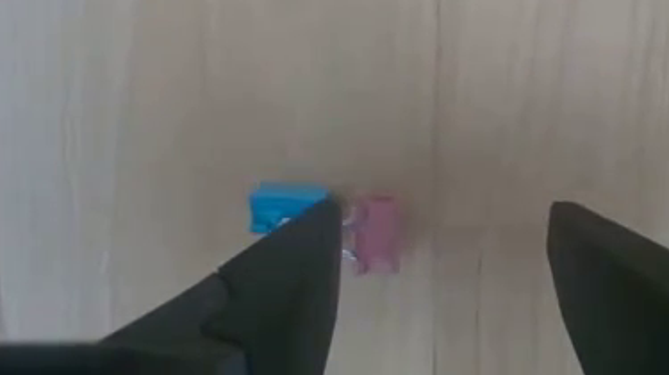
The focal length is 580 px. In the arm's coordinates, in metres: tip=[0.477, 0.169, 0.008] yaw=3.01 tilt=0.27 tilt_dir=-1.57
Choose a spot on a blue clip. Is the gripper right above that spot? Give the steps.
Blue clip: at (279, 200)
Spot straight below the gripper: (452, 225)
Gap right in the picture ~ -0.035 m
Gap up in the picture ~ 0.005 m
Picture right, in the arm's axes = (cos(yaw), sin(yaw)) = (cos(3.01), sin(3.01)) = (-0.991, 0.131)
Picture up, in the arm's axes = (-sin(yaw), cos(yaw)) = (-0.131, -0.991)
Move = gap right * picture right + gap up * picture up = -0.035 * (-0.991, 0.131) + 0.005 * (-0.131, -0.991) = (0.034, -0.010) m
Goal = tip + move = (0.477, 0.169) + (0.034, -0.010) = (0.511, 0.159) m
Length of the move = sqrt(0.034**2 + (-0.010)**2) = 0.035 m
Lined up (within 0.02 m)? 0.035 >= 0.02, so no
